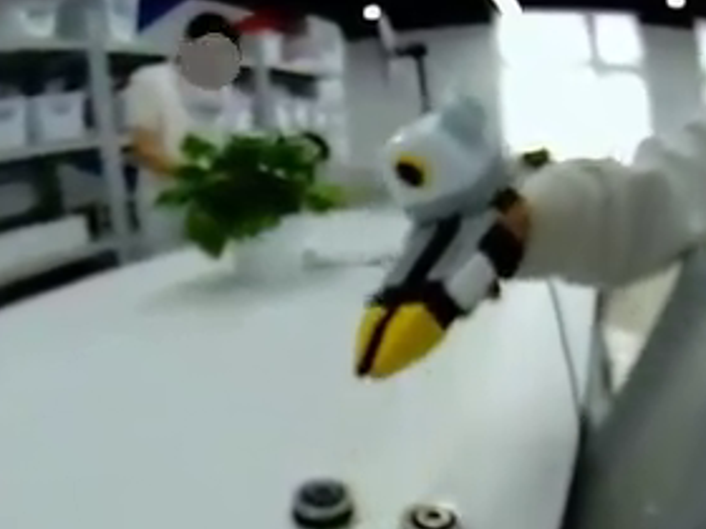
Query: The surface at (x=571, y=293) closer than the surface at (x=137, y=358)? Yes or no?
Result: no
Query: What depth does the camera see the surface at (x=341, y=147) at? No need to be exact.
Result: 4977 mm
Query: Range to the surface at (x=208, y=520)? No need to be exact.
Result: 323 mm
